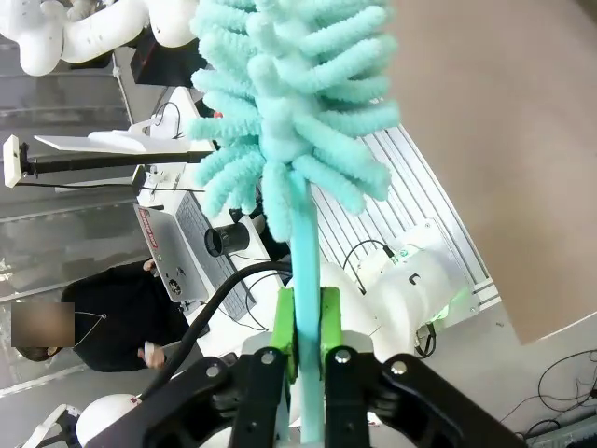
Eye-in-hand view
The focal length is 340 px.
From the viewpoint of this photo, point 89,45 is 60 cm away.
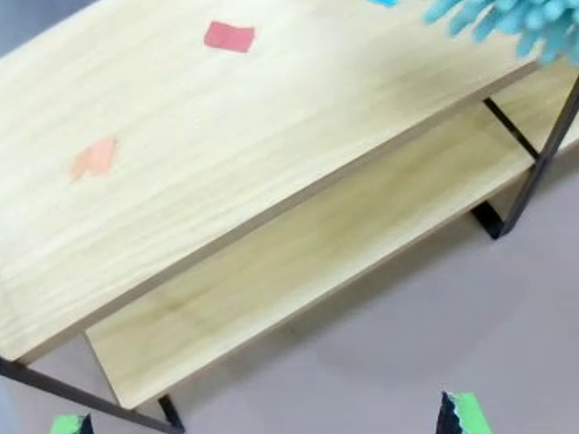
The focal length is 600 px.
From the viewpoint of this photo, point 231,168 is 30 cm away.
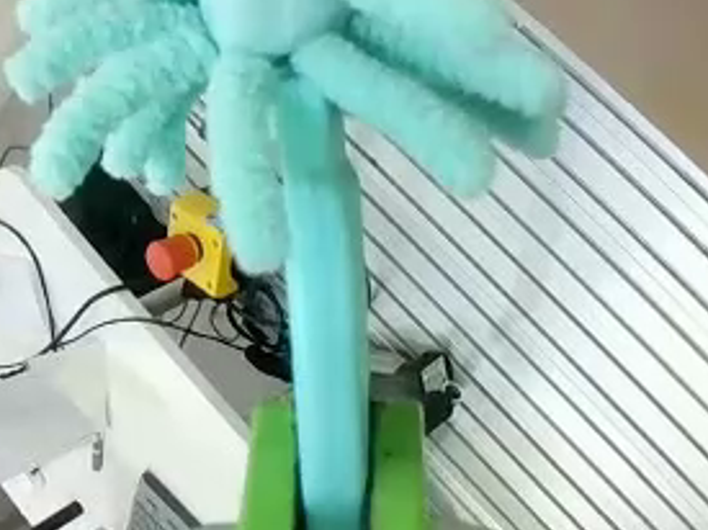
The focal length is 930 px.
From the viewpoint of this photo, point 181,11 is 11 cm away.
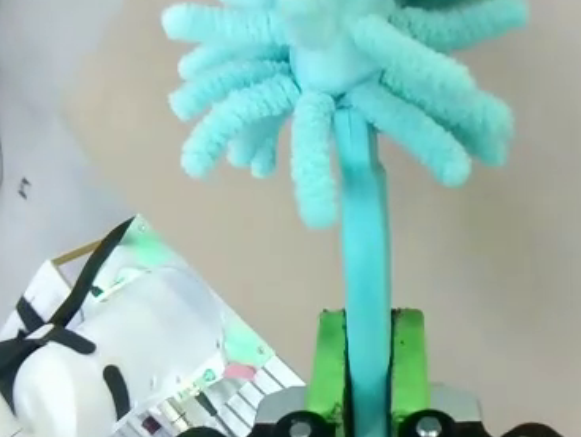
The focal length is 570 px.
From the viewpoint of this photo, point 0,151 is 188 cm away.
